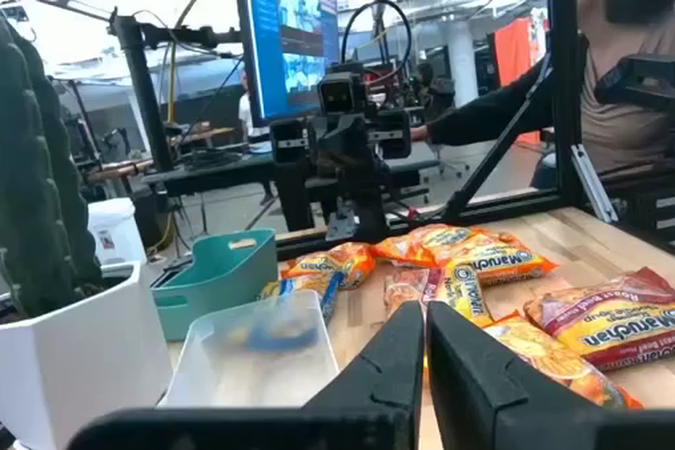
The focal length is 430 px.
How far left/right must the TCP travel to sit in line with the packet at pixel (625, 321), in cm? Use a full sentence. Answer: To line the gripper up with the packet at pixel (625, 321), it needs to move 19.5 centimeters right.
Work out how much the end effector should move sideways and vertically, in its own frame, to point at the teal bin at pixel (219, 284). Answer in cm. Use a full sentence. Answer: The in-plane displacement from the gripper axis to the teal bin at pixel (219, 284) amounts to 20.5 centimeters left and 16.0 centimeters down.
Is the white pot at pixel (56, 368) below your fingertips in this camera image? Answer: Yes.
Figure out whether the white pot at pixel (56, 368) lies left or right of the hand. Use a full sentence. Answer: Compared with the jaws, the white pot at pixel (56, 368) is off to the left.
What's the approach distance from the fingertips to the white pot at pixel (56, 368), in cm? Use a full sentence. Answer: Along where the gripper points, the separation between its tips and the white pot at pixel (56, 368) is 16.1 centimeters.
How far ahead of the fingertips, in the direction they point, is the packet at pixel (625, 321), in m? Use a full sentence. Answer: The approach-axis offset between the TCP and the packet at pixel (625, 321) is 0.226 meters.
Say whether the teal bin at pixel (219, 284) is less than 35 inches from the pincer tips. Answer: Yes
